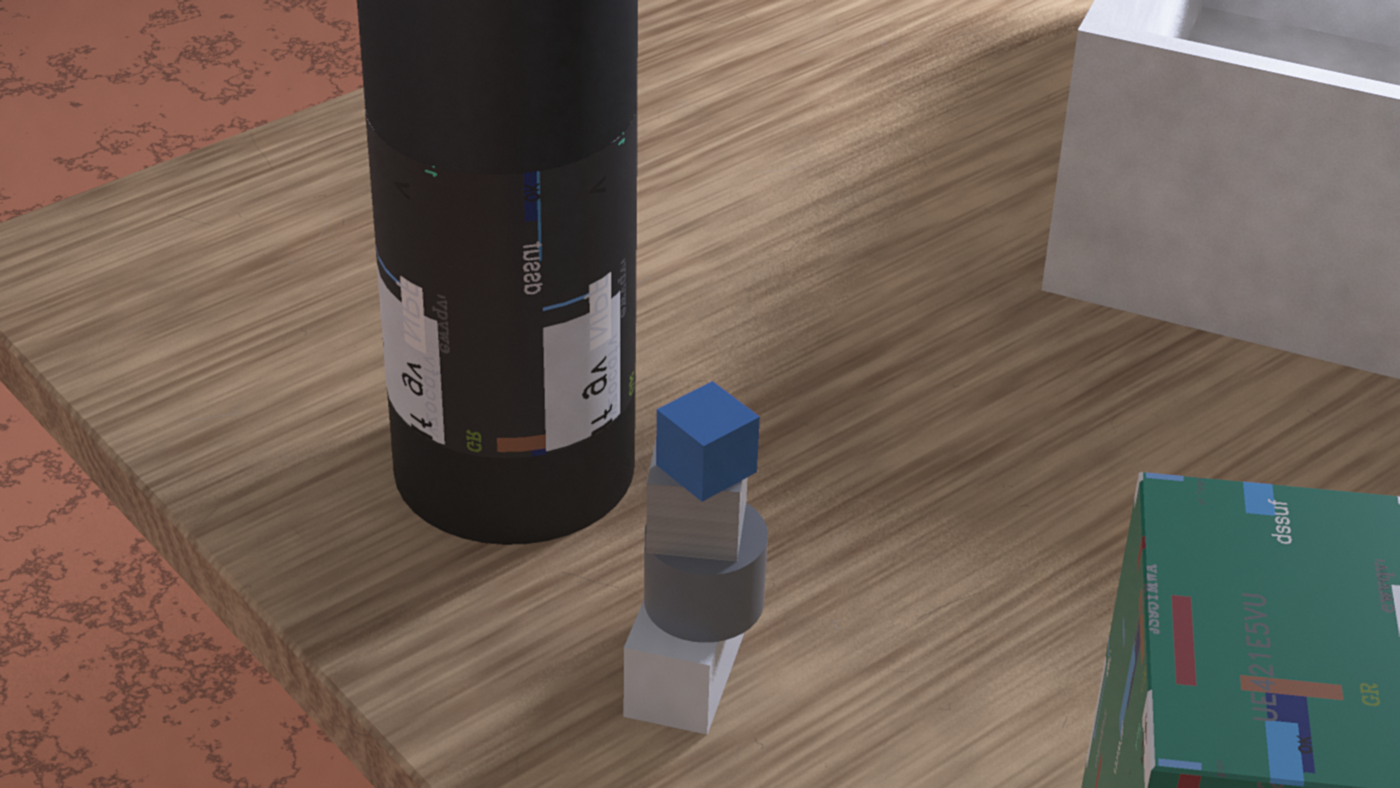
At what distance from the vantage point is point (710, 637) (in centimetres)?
74.4

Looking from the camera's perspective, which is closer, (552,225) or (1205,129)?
(552,225)

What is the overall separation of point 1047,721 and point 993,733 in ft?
0.062

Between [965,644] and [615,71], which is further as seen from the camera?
[965,644]

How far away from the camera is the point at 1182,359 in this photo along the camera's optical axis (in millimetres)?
917

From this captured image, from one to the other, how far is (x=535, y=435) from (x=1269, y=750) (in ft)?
1.113

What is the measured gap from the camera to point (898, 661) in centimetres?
78.5

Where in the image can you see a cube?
[707,441]

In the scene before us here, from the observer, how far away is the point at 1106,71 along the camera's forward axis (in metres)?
0.881

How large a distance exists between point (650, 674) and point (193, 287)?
0.298 meters

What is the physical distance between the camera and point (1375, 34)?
110.3 cm

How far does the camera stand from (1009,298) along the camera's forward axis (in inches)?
37.24

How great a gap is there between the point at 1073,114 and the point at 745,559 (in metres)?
0.262

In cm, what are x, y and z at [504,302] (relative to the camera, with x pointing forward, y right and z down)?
(75.9, -6.3, -3.0)

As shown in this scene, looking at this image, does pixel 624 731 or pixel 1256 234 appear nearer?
pixel 624 731

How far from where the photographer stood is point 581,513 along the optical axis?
0.827 meters

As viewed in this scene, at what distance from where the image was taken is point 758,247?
0.970 m

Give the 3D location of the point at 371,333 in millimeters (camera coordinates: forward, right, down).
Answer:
(918, -128, -24)
